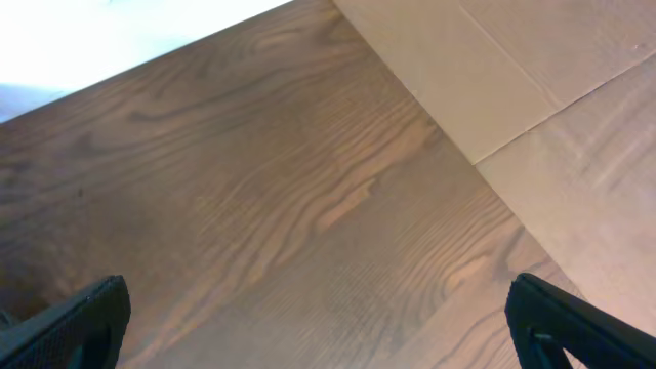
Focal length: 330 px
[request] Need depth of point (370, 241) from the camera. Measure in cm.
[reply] Close to 46.7 cm.
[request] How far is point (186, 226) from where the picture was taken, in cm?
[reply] Around 42.6 cm.
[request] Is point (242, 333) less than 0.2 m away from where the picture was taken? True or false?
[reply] False
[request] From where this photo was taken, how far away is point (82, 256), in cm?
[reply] Somewhere near 39.3 cm.
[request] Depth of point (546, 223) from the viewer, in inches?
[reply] Roughly 20.0 in from the viewpoint.
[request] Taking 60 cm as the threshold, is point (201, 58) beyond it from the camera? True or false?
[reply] False
